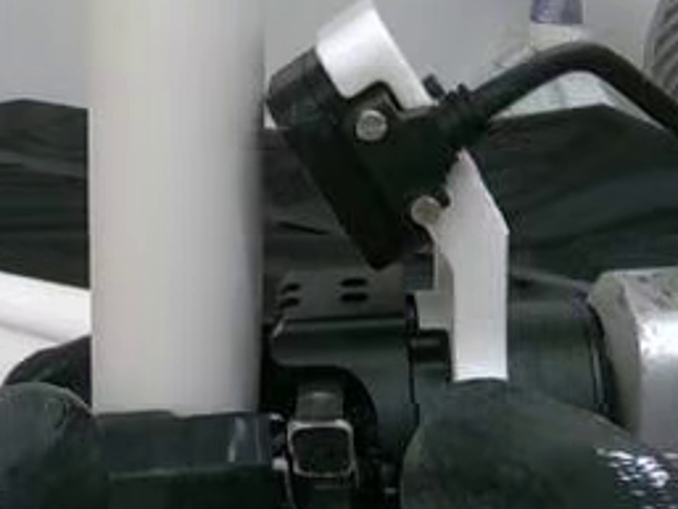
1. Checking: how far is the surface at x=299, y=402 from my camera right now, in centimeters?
20.9 centimeters
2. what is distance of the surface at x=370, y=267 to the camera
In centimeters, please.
22.9 centimeters
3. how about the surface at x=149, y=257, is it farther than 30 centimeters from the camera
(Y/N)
N
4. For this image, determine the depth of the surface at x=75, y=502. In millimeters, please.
87 millimeters
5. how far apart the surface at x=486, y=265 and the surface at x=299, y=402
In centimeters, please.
4.4 centimeters
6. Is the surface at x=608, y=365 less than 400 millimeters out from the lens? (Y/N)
Y
